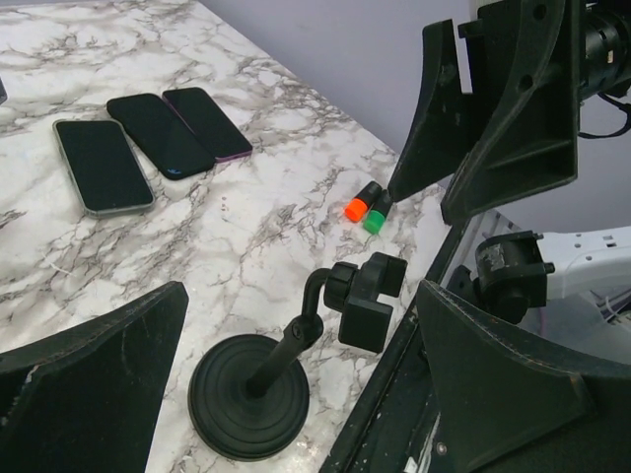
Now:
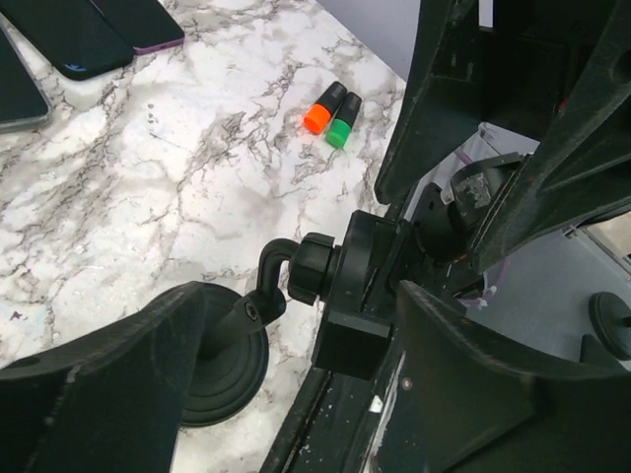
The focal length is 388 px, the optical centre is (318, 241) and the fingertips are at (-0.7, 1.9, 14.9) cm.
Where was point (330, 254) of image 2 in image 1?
[353, 272]
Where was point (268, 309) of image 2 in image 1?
[310, 329]
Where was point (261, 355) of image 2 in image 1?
[303, 398]
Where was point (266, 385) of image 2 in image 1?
[306, 431]
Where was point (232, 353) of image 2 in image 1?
[277, 394]
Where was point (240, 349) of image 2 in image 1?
[284, 389]
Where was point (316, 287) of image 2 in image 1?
[343, 294]
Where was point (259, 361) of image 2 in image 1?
[301, 404]
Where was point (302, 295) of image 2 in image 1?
[333, 301]
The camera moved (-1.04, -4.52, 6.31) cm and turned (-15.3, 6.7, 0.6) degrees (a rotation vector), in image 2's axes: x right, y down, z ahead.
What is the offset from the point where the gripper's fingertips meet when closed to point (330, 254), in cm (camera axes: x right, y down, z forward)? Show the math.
Match in image 1: (353, 272)
Lens distortion: small
Without the rotation = (353, 272) rotated by (15.3, -6.7, -0.6) degrees = (307, 167)
Parallax in y = 167 - 254 = -87 px
Pixels from centre = 167 - 241 = -74 px
Depth = (focal length * move down - pixels from centre * move ahead) / parallax = (388 * (-4.52) - (-74) * 6.31) / (-87) = (-1753.76 - (-466.94)) / (-87) = -1286.82 / (-87) = 14.8 cm
Right of the camera = (x - centre x) * depth / focal length = (330 - 318) * 14.8 / 388 = 0.5 cm
Down from the camera = (y - centre y) * depth / focal length = (254 - 241) * 14.8 / 388 = 0.5 cm
From the fingertips = (right, down, depth) - fingertips = (0.5, 0.5, 14.8) - (-0.7, 1.9, 14.9) = (1.2, -1.4, -0.1) cm
Between the fingers? maybe
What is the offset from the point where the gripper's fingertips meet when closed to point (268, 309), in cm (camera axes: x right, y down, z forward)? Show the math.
Match in image 1: (310, 329)
Lens distortion: small
Without the rotation = (310, 329) rotated by (15.3, -6.7, -0.6) degrees = (265, 224)
Parallax in y = 224 - 309 = -85 px
Pixels from centre = 224 - 241 = -17 px
Depth = (focal length * move down - pixels from centre * move ahead) / parallax = (388 * (-4.52) - (-17) * 6.31) / (-85) = (-1753.76 - (-107.27)) / (-85) = -1646.49 / (-85) = 19.4 cm
Right of the camera = (x - centre x) * depth / focal length = (268 - 318) * 19.4 / 388 = -2.5 cm
Down from the camera = (y - centre y) * depth / focal length = (309 - 241) * 19.4 / 388 = 3.4 cm
From the fingertips = (right, down, depth) - fingertips = (-2.5, 3.4, 19.4) - (-0.7, 1.9, 14.9) = (-1.8, 1.5, 4.5) cm
Between the fingers? no
